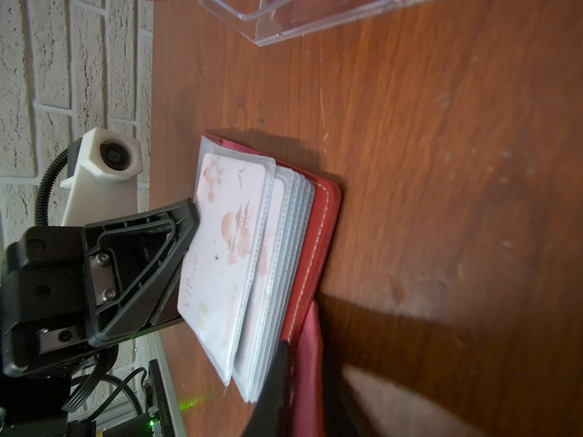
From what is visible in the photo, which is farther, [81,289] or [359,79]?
[81,289]

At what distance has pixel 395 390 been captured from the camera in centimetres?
7.1

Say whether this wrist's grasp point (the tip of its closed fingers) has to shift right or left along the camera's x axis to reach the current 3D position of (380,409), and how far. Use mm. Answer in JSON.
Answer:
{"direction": "right", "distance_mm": 25}

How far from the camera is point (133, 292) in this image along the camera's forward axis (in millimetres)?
139

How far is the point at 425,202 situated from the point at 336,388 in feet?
0.175

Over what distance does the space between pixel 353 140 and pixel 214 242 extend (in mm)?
79

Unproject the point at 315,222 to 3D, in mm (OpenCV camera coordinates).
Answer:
(9, 1, 86)

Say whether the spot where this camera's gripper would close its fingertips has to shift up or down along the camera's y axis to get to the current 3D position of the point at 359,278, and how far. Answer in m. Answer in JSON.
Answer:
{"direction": "up", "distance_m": 0.030}

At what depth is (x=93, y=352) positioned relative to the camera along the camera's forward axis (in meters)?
0.159

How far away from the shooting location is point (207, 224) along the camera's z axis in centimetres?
12.8

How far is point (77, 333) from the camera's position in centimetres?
14.2

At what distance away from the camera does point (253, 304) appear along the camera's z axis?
0.319 feet

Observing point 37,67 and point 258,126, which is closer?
point 258,126

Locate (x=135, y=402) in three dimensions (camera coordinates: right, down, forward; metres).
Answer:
(-0.203, 0.225, 0.332)

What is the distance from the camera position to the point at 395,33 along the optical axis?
0.221 feet

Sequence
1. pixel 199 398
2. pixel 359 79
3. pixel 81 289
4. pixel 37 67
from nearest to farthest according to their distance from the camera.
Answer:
pixel 359 79, pixel 81 289, pixel 199 398, pixel 37 67

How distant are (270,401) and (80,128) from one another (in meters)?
0.562

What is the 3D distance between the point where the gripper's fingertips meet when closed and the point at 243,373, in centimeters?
2.5

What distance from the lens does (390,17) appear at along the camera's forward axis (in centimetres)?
6.9

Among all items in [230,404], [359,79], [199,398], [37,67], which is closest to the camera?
[359,79]

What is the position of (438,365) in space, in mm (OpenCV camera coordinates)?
(37, 34, 61)

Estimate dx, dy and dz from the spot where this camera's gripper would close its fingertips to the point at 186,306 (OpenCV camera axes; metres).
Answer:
(-0.059, -0.004, 0.042)

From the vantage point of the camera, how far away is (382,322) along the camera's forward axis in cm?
7.3

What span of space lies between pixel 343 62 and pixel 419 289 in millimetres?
72

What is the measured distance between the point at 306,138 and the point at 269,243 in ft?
0.140

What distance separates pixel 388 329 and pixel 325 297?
0.026 meters

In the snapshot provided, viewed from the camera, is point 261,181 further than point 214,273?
No
